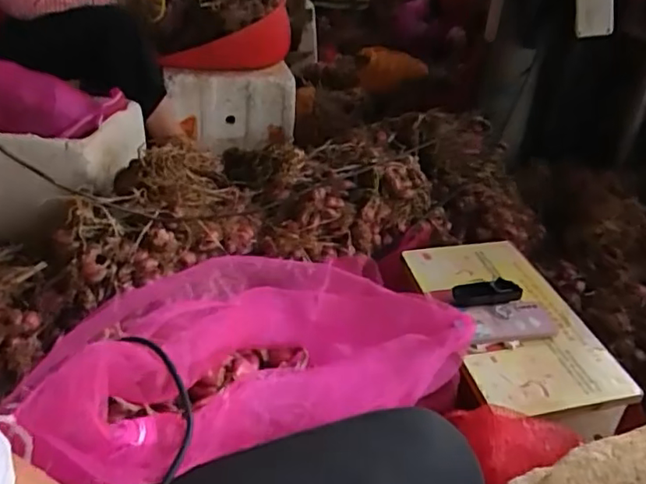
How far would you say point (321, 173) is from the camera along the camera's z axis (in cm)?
121.0

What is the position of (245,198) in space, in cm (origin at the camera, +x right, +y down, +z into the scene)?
(-15.3, -8.7, 114.2)

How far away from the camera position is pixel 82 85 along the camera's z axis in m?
1.439

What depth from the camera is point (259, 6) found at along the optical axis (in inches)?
57.59

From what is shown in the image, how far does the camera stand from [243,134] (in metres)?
1.661

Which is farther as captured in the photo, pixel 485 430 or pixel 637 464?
pixel 485 430

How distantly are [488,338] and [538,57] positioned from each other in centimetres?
86.8

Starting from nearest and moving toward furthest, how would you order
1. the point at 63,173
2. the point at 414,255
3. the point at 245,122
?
the point at 414,255
the point at 63,173
the point at 245,122

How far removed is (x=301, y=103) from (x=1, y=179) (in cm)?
93.8

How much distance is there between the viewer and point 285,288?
0.665 metres

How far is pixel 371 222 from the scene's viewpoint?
113.8 centimetres

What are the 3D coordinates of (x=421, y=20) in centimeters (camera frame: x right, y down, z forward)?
(40.2, -90.9, 231.5)

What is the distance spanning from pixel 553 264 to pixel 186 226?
2.591ft

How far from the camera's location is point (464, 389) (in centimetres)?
89.9

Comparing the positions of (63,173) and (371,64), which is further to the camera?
(371,64)

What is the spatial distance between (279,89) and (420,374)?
3.949 feet

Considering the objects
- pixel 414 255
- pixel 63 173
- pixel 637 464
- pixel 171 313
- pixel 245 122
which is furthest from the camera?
pixel 245 122

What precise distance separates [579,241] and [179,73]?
1.107 meters

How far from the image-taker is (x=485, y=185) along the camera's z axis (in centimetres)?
128.7

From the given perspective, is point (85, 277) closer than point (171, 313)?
No

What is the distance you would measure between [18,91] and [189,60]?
0.425 meters

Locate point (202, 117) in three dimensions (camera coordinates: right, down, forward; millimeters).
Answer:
(-341, -353, 1620)

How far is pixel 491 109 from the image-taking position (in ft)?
4.556
